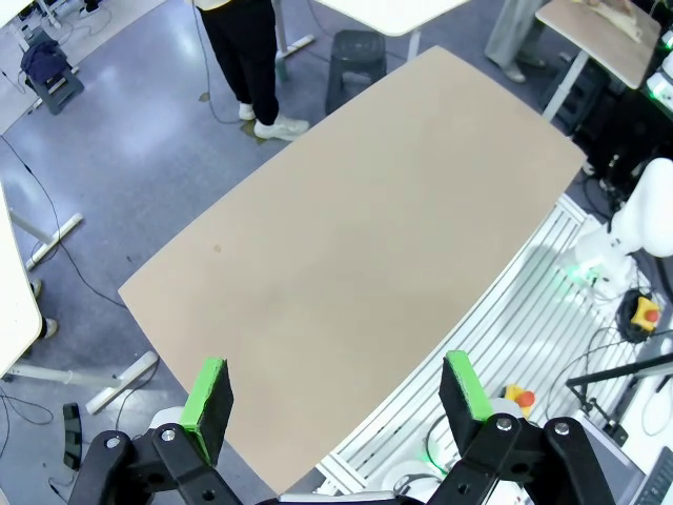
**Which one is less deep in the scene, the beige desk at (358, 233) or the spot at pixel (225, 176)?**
The beige desk at (358, 233)

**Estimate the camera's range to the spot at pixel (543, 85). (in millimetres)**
2193mm

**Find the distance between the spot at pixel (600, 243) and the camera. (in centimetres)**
86.0cm

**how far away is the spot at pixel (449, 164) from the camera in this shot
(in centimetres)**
92.5cm

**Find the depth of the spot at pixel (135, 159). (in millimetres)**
2060mm

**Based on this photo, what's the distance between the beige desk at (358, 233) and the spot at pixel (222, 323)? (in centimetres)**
36.3cm

